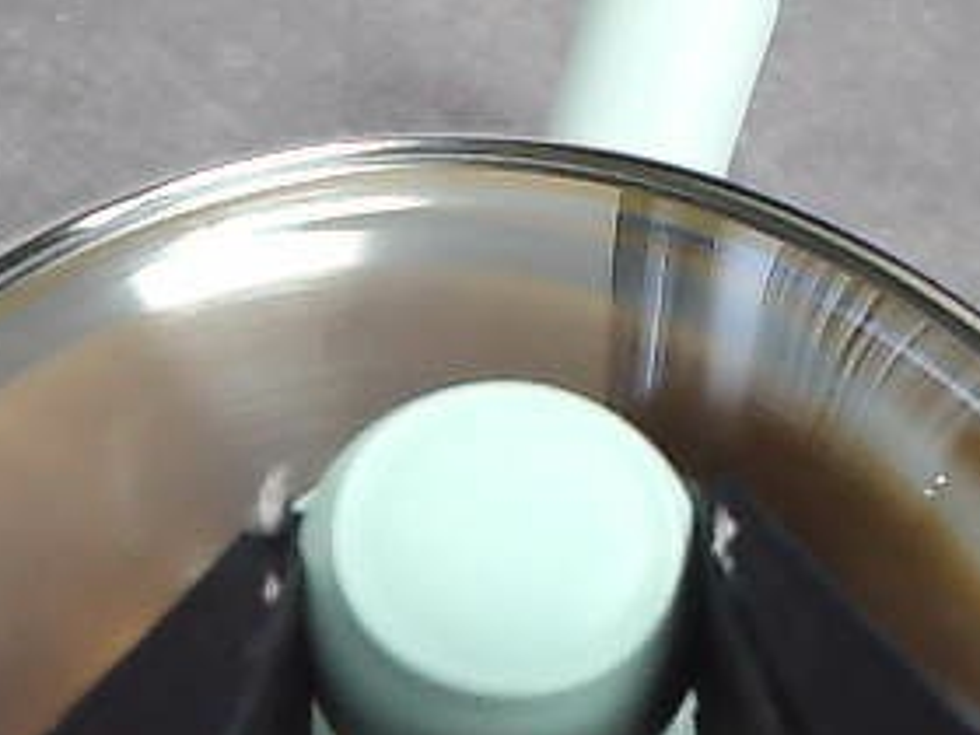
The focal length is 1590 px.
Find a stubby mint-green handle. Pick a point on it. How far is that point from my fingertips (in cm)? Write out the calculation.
Where the fingertips would meet: at (514, 547), depth ≈ 12.3 cm
Stubby mint-green handle: at (680, 5), depth ≈ 25.3 cm
Forward = object depth - fingertip depth = 25.3 - 12.3 = 13.0 cm
Right of the fingertips ≈ 2.8 cm
Down from the fingertips ≈ -5.5 cm
Distance = √(forward² + right² + down²) = √(13.0² + 2.8² + (-5.5)²) = 14.4 cm
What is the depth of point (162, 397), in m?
0.18
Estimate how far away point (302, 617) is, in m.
0.11
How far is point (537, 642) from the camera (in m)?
0.10
